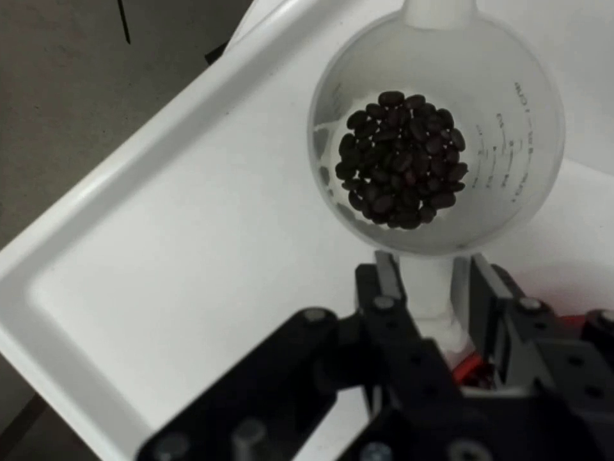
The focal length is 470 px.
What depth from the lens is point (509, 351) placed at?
125 mm

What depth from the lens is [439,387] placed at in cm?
8.8

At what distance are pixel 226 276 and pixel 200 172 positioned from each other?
67 millimetres

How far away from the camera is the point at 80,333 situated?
0.315 meters

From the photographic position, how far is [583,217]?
0.267m

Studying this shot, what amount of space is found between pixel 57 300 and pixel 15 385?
111.3 centimetres

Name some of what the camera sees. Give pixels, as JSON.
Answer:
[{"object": "clear measuring cup", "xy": [515, 205]}]

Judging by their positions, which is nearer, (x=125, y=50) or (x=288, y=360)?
(x=288, y=360)

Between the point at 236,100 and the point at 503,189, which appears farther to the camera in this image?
the point at 236,100

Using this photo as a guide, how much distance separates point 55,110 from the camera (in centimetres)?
116.5

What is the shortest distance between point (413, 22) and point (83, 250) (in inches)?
9.65

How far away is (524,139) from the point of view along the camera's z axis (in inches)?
6.72

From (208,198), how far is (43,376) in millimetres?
146

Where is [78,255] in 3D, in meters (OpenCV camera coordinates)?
(-0.143, 0.016, 0.307)

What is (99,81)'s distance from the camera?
3.760 feet

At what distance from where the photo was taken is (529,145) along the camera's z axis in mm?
168

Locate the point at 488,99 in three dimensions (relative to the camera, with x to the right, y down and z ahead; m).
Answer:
(0.072, -0.052, 0.182)

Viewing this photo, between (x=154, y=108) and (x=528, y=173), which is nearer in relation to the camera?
(x=528, y=173)
